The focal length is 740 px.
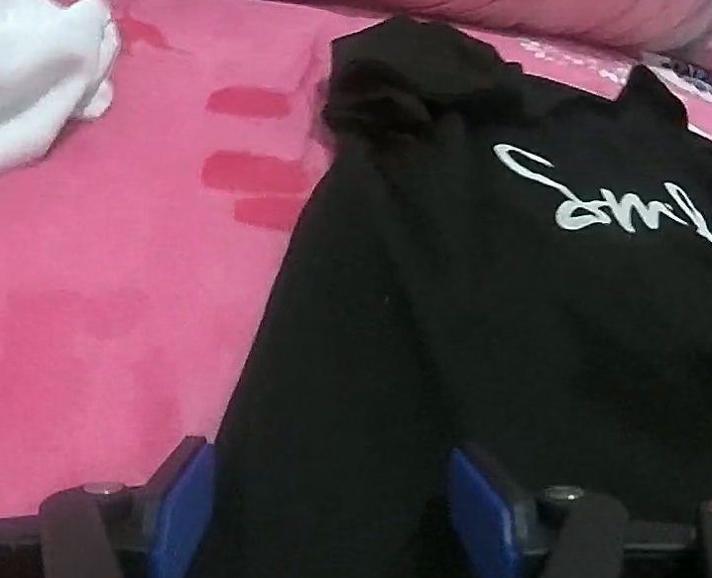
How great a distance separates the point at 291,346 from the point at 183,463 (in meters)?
0.069

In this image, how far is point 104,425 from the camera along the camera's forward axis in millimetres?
161

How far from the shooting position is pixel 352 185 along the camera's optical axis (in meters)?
0.276

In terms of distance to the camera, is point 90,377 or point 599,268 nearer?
point 90,377

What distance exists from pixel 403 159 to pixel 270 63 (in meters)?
0.150

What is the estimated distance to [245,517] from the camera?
141 millimetres

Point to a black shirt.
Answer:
(601, 360)

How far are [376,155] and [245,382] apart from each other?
0.171 m

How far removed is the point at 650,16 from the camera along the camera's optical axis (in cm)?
71.5

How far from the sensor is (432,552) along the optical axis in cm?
14.4

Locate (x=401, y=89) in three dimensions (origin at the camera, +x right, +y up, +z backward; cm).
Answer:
(2.3, 10.1, -36.7)

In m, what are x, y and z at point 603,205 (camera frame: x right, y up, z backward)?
(0.120, 0.040, -0.342)

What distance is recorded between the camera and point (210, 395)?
0.180 m

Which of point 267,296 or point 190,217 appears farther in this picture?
point 190,217

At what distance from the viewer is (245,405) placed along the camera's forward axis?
16.8 cm

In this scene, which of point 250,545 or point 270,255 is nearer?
point 250,545

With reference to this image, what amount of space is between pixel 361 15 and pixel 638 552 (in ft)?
1.806

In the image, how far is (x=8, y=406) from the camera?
156mm
